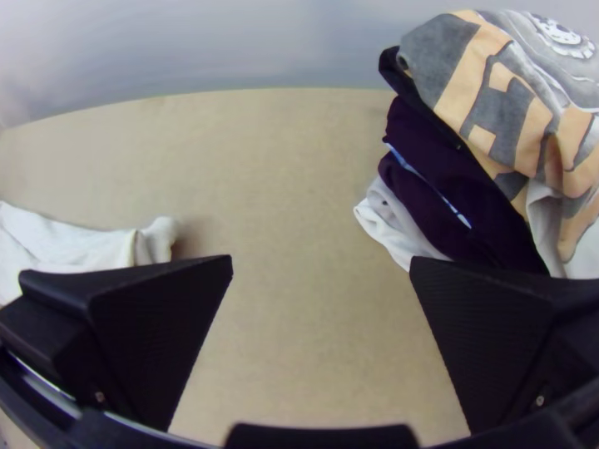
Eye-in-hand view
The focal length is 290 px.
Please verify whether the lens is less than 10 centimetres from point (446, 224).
no
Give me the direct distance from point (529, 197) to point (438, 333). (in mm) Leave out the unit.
84
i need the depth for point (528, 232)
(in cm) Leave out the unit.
13.0
